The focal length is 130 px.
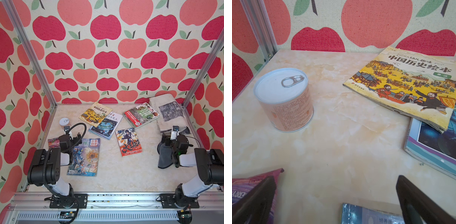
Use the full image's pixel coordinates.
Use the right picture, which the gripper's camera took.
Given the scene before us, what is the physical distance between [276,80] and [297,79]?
30 mm

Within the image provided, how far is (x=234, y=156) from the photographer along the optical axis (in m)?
0.163

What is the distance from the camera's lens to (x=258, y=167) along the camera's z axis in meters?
0.156

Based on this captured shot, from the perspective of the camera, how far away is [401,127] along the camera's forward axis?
0.207 metres

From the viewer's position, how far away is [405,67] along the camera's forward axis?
30.6 cm

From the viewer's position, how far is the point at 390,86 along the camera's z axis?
260 millimetres

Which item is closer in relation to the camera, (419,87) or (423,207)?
(423,207)

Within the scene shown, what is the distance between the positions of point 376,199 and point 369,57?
1.024 feet

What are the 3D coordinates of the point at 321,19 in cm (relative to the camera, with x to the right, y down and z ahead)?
(-6.7, -25.2, 35.4)

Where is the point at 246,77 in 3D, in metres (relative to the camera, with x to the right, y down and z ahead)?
(-0.274, -0.092, 0.331)

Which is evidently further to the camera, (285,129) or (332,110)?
(332,110)

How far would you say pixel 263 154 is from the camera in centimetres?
16.6

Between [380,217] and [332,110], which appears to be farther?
[332,110]

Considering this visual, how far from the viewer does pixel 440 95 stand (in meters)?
0.234

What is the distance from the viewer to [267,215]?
0.269 feet

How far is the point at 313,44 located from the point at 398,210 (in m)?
0.431

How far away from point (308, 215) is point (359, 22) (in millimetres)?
417
